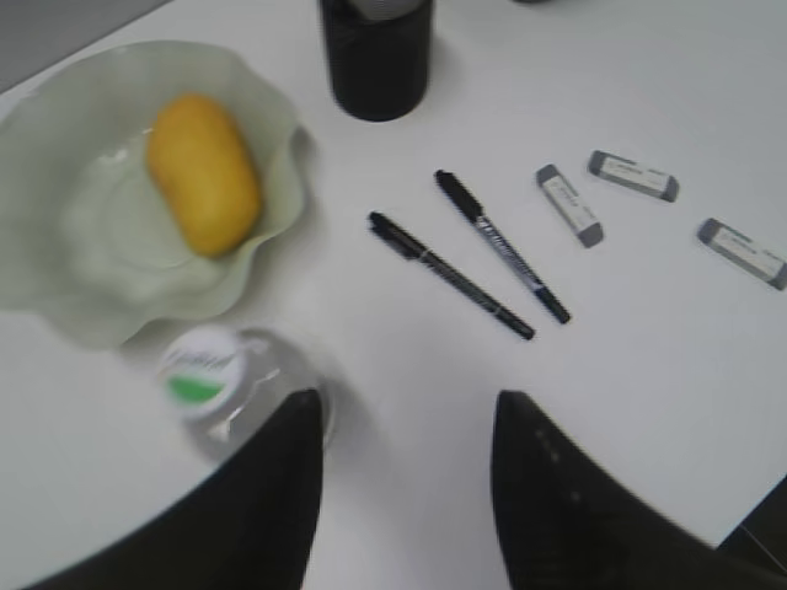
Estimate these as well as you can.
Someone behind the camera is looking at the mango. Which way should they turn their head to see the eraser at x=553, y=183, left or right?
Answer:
right
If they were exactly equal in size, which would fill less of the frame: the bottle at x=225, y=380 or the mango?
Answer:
the mango
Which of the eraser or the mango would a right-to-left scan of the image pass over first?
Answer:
the eraser
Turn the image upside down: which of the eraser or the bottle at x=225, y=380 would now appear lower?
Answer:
the eraser
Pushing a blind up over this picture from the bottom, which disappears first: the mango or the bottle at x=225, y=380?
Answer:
the bottle
